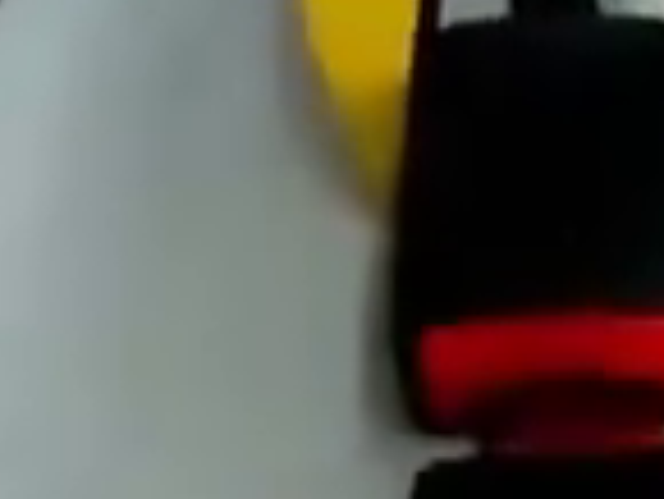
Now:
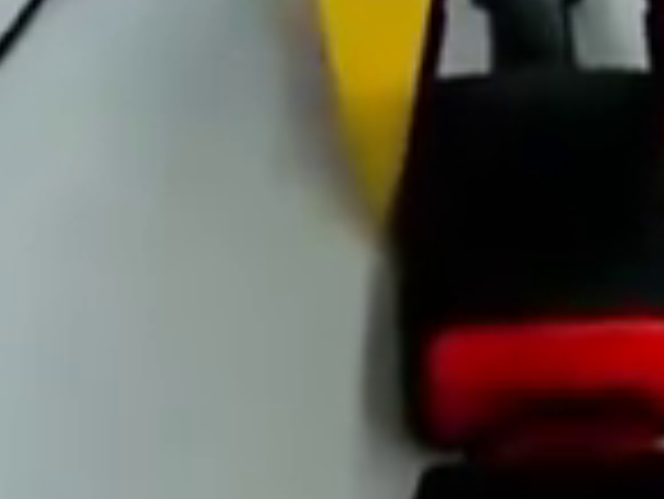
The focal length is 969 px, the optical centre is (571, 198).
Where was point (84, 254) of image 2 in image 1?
[77, 224]
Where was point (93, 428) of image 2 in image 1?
[90, 414]
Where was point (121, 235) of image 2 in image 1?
[114, 203]
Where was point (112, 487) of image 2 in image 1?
[110, 478]
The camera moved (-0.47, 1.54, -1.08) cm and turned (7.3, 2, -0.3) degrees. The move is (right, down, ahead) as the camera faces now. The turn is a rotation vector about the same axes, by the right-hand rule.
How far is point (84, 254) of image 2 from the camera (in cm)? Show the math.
In image 1: (77, 224)
Lens distortion: too large to triangulate
Estimated depth ≈ 18.2 cm
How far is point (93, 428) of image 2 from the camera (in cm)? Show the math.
In image 1: (90, 414)
Lens distortion: too large to triangulate
Estimated depth ≈ 15.3 cm
